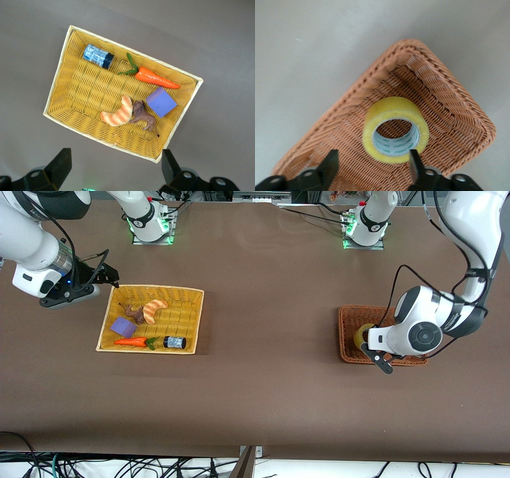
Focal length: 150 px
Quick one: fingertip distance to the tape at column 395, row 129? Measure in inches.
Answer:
roughly 6.0 inches
